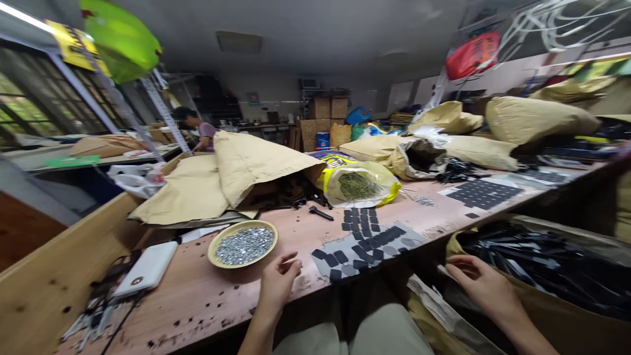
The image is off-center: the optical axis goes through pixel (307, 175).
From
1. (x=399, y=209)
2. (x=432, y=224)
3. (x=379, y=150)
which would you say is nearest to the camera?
(x=432, y=224)

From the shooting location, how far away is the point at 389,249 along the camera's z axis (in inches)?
16.70

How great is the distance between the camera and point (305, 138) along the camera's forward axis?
2898 millimetres

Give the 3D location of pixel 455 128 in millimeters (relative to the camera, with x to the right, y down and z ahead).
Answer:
(1143, -484, 1199)

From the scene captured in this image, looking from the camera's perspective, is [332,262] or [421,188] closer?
[332,262]

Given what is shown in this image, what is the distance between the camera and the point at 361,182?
80.7 cm

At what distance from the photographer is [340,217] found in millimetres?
566

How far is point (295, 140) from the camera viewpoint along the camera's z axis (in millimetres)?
2960

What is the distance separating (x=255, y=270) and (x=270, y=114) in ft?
14.67

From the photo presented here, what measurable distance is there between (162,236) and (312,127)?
265.1 cm

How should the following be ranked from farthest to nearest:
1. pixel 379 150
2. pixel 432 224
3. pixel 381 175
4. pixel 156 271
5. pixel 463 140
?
pixel 463 140, pixel 379 150, pixel 381 175, pixel 432 224, pixel 156 271

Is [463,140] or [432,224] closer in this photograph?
[432,224]

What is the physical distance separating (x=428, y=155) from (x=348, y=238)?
2.961ft

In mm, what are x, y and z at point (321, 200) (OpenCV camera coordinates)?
(56, 140, 667)

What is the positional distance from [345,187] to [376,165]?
0.20m

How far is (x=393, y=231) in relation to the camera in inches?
18.98

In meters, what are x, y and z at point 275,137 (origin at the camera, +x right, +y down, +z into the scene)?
(-0.902, -1.393, 4.289)

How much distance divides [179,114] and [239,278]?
195.2 centimetres

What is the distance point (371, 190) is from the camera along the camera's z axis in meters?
0.73

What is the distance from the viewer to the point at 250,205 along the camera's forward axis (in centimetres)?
62.1

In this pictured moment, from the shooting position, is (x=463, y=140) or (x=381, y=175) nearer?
(x=381, y=175)

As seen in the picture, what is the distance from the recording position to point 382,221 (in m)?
0.53

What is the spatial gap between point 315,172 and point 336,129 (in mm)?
2203
